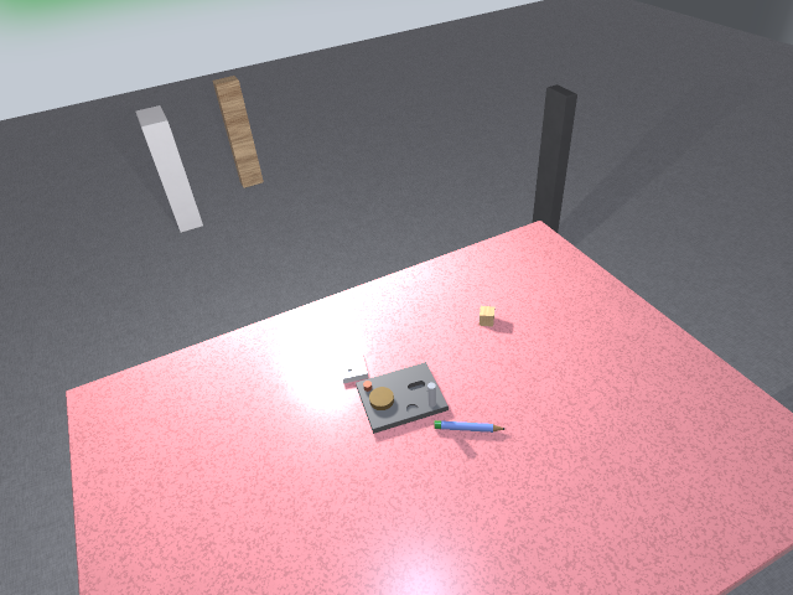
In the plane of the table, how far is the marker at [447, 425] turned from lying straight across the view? 7°
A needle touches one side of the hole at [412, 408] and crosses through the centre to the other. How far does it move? 0.022 m
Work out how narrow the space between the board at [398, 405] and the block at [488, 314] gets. 0.157 m
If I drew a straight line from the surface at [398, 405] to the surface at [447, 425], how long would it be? 0.098 m
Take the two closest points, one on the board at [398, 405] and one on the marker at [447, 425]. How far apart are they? 0.019 m
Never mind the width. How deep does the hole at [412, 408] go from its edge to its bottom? 0.004 m
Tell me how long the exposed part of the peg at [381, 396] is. 0.012 m
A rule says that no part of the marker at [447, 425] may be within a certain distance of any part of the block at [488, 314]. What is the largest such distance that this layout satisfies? 0.253 m
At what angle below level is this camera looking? 41°
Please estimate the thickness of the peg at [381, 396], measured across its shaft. 0.045 m
